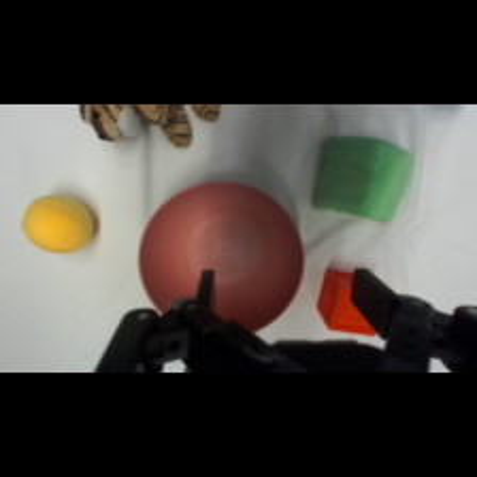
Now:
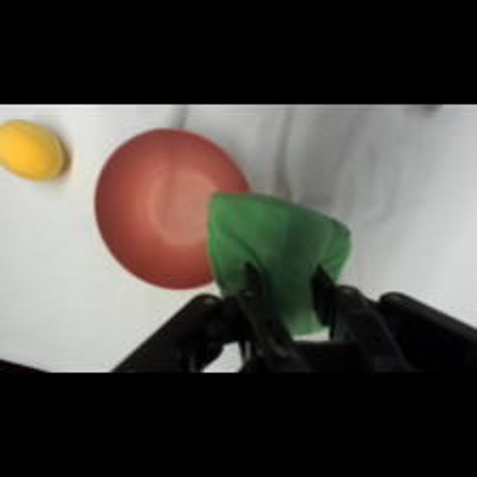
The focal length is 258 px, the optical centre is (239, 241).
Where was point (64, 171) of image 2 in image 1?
[94, 236]
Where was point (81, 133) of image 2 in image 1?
[106, 194]
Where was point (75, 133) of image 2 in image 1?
[100, 196]
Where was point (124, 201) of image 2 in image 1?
[165, 256]
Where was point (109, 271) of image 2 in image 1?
hidden
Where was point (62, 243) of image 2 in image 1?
[102, 306]
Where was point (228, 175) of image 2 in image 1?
[267, 213]
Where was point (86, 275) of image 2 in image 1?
hidden
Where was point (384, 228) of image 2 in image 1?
[426, 234]
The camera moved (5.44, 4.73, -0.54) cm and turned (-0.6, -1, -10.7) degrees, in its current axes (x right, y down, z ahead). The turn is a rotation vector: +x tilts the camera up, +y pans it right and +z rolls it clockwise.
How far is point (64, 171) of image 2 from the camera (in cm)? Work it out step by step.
Match in image 1: (94, 236)
Lens distortion: small
Without the rotation = (94, 236) rotated by (0.6, 1, 10.7) degrees = (103, 207)
Disparity in x = 103 - 64 = 39 px
Pixels from centre = 103 - 239 = -136 px
Depth = (focal length * move right - pixels from centre * move ahead) / disparity = (258 * 5.44 - (-136) * (-0.54)) / 39 = (1403.52 - 73.44) / 39 = 1330.08 / 39 = 34.1 cm
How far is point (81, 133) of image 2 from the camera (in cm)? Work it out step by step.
Match in image 1: (106, 194)
Lens distortion: small
Without the rotation = (106, 194) rotated by (0.6, 1, 10.7) degrees = (122, 168)
Disparity in x = 122 - 81 = 41 px
Pixels from centre = 122 - 239 = -117 px
Depth = (focal length * move right - pixels from centre * move ahead) / disparity = (258 * 5.44 - (-117) * (-0.54)) / 41 = (1403.52 - 63.18) / 41 = 1340.34 / 41 = 32.7 cm
